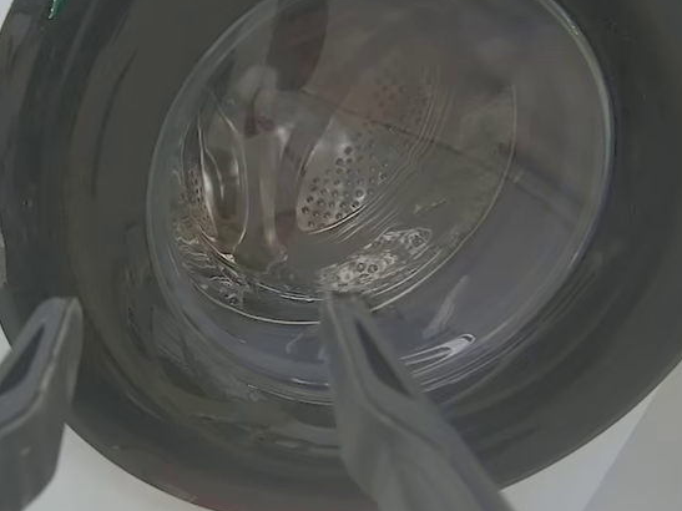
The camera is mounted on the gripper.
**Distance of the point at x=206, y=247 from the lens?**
The point at x=206, y=247 appears at a camera distance of 17.0 inches.

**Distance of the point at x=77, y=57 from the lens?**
The point at x=77, y=57 appears at a camera distance of 12.0 inches.

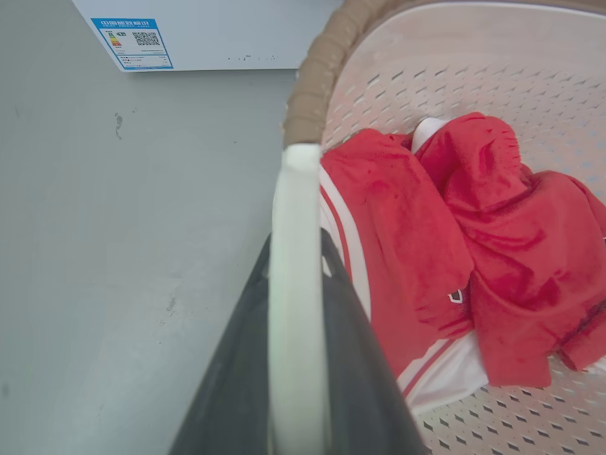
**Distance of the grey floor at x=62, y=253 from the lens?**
The grey floor at x=62, y=253 appears at a camera distance of 17.2 inches.

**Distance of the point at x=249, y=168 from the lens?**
The point at x=249, y=168 appears at a camera distance of 19.1 inches.

